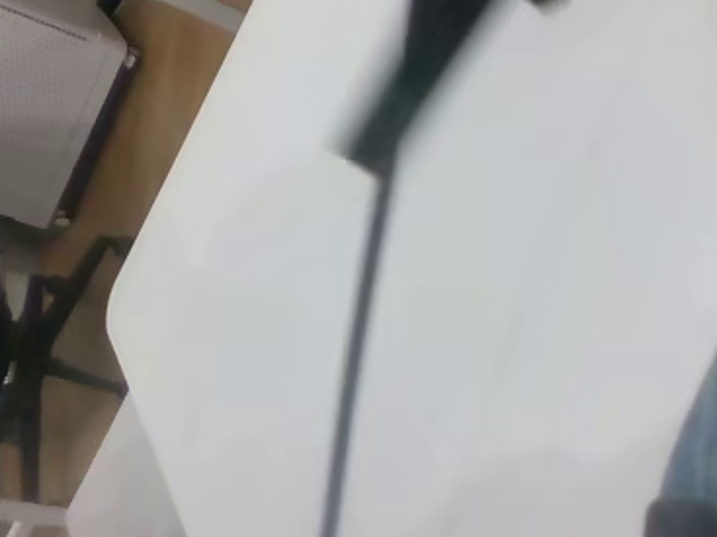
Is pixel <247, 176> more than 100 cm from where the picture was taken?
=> Nope.
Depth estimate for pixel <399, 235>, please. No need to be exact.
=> 57 cm.
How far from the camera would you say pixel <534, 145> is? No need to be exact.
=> 51 cm.
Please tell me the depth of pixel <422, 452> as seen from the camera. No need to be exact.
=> 51 cm.
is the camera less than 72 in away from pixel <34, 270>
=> Nope.
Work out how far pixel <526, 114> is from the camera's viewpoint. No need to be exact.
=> 52 cm.
